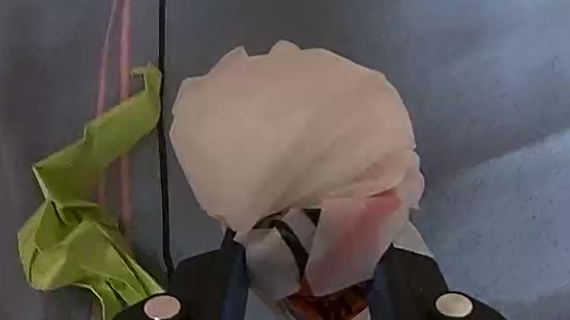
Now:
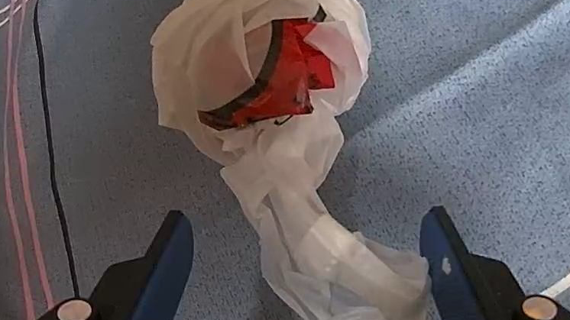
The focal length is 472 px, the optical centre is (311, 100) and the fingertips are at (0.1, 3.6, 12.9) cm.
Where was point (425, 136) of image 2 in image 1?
out of view
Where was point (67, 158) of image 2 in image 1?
[180, 82]
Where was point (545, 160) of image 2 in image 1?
out of view
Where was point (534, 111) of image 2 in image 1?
out of view
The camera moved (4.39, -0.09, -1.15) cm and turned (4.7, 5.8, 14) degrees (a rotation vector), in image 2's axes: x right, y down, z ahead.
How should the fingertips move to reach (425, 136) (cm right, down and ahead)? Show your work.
In image 1: out of view, so can't triangulate
Estimated depth ≈ 15.5 cm
Right of the camera = (x - centre x) * depth / focal length = (425 - 311) * 15.5 / 472 = 3.7 cm
Down from the camera = (y - centre y) * depth / focal length = (136 - 100) * 15.5 / 472 = 1.2 cm
Offset = (right, down, depth) - fingertips = (3.7, 1.2, 15.5) - (0.1, 3.6, 12.9) = (3.6, -2.4, 2.6) cm
Would closing now pinch that exact spot? no
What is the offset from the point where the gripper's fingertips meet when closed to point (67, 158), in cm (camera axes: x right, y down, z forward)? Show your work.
In image 1: (180, 82)
Lens distortion: too large to triangulate
Estimated depth ≈ 20.7 cm
Right of the camera ≈ -11.9 cm
Down from the camera ≈ 2.9 cm
Offset = (right, down, depth) - fingertips = (-11.9, 2.9, 20.7) - (0.1, 3.6, 12.9) = (-12.0, -0.7, 7.8) cm
Would closing now pinch that exact spot? no
